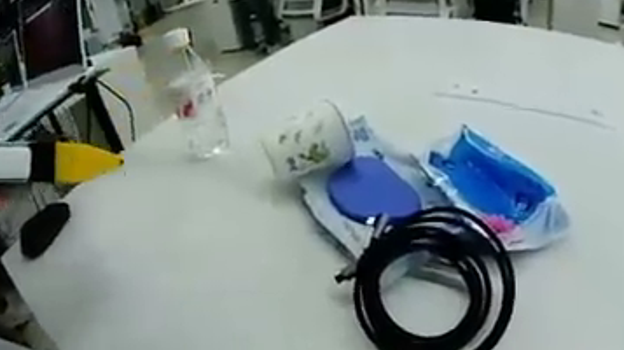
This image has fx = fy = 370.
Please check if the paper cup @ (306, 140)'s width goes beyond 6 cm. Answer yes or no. Yes
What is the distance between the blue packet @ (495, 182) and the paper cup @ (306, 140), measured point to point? 18.3 cm
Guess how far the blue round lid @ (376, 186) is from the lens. 35.7 cm
